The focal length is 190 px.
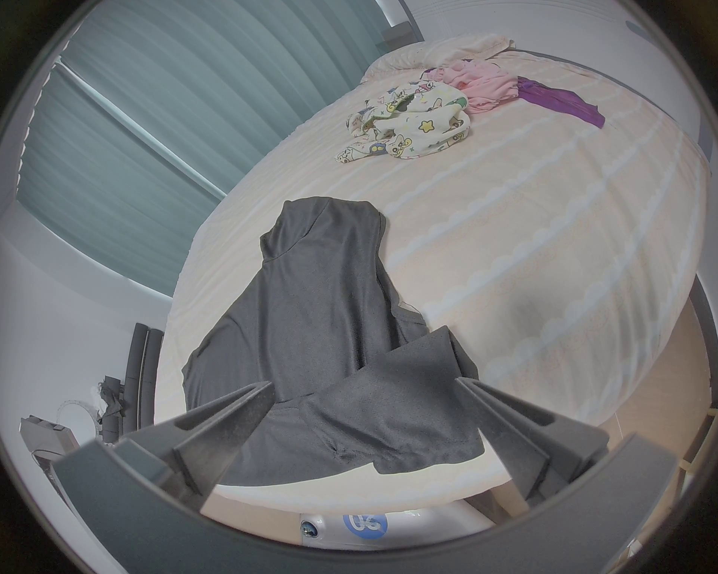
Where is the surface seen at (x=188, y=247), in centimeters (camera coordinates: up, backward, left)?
(39.2, -150.4, 167.5)

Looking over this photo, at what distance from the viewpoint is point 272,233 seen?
0.390 metres

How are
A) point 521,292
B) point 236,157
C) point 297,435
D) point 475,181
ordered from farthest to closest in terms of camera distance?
point 236,157 → point 475,181 → point 297,435 → point 521,292

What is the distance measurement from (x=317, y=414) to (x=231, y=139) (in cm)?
169.4

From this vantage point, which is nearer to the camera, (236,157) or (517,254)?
(517,254)

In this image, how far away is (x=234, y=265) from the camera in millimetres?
458

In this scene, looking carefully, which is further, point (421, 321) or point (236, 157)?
point (236, 157)

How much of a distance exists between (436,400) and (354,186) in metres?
0.339

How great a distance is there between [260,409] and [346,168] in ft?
1.402

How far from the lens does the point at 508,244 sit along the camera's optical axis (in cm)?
16.6

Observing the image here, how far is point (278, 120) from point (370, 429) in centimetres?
168.8

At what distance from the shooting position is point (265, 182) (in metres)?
0.654

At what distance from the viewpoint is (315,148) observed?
1.773 ft

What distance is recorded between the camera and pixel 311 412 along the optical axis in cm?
18.0

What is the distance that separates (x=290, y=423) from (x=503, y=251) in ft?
0.981

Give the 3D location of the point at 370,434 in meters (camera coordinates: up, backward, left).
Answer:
(-0.130, -0.146, -0.010)

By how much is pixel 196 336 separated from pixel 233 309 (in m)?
0.231

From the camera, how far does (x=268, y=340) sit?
0.272 meters

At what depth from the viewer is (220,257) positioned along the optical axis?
55.5 cm

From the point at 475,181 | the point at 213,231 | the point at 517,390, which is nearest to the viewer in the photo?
the point at 517,390

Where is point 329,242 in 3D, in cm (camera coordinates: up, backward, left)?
(6.6, -28.5, 4.5)

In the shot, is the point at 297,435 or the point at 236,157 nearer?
the point at 297,435

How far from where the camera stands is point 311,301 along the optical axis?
0.259 metres
